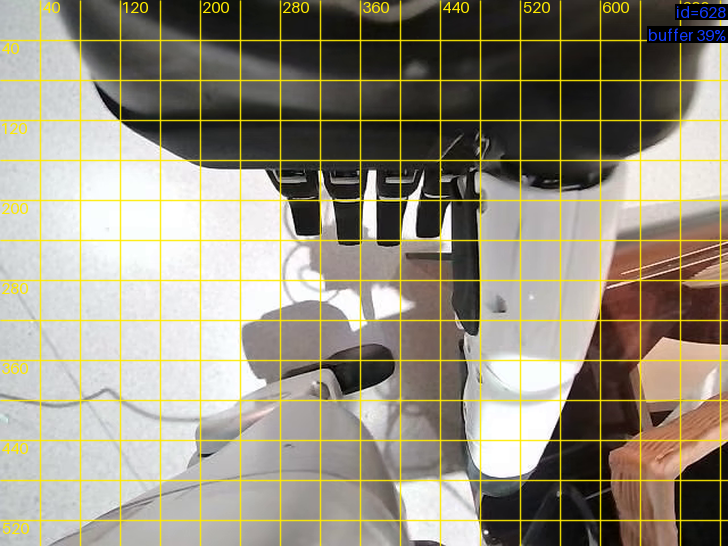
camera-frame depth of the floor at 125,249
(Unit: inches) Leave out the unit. 21.7
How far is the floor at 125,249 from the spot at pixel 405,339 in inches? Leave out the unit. 17.4
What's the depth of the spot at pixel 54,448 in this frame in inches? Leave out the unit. 20.3
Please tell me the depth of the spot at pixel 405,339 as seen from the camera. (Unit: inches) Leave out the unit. 22.8
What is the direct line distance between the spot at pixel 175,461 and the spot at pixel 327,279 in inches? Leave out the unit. 13.3
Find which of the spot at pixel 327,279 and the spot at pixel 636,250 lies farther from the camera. spot at pixel 327,279
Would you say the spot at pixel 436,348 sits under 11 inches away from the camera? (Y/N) N
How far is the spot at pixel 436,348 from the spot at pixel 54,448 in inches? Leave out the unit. 22.3
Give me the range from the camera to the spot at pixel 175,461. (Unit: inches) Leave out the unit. 20.8
